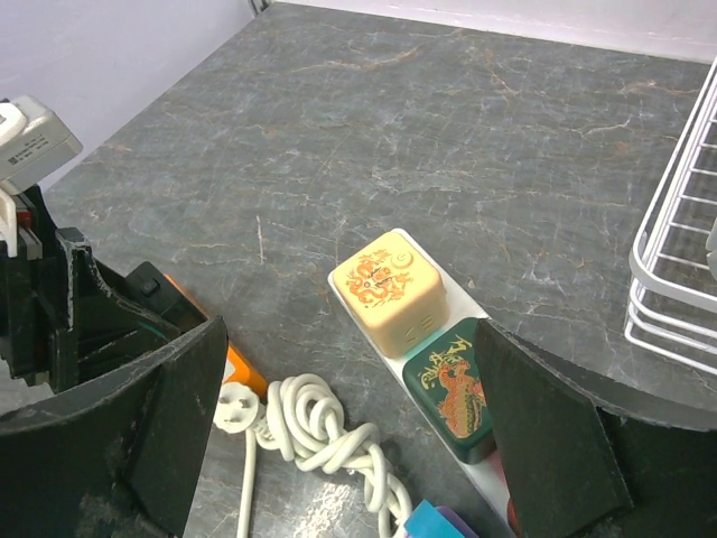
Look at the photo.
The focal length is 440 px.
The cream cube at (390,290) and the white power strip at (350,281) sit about 28mm from each other.
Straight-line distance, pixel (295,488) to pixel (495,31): 556mm.
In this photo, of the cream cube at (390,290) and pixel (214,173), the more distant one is pixel (214,173).
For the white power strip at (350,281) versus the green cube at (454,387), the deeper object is the white power strip.
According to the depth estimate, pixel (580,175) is 393mm from the camera.
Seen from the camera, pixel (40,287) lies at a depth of 236mm.
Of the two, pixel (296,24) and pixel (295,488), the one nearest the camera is pixel (295,488).
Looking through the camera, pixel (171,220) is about 505mm away.
